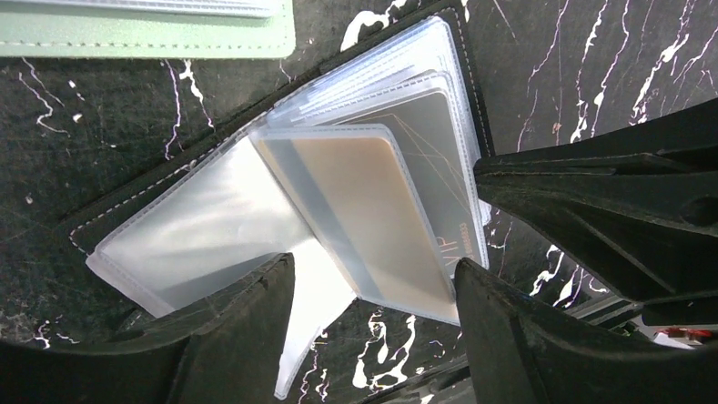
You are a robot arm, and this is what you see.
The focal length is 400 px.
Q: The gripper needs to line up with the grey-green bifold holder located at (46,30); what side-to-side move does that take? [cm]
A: left 7.7 cm
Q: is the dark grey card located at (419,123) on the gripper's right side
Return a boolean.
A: true
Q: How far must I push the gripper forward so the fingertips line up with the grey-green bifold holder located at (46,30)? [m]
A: 0.012 m
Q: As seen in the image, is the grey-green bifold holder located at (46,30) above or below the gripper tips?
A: above
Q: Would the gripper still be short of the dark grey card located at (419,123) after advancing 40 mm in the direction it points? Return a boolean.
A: false
